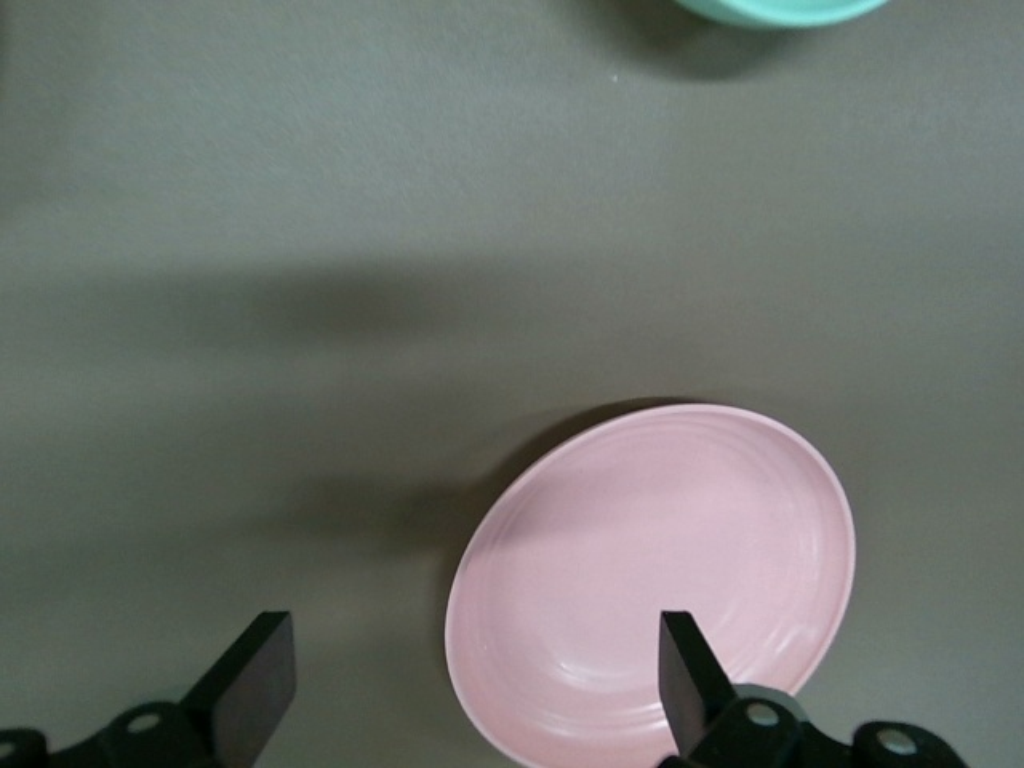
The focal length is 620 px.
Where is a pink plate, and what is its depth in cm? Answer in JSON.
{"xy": [650, 584], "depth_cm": 30.2}
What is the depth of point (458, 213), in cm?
23.6
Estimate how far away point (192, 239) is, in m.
0.218
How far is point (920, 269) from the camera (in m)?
0.290
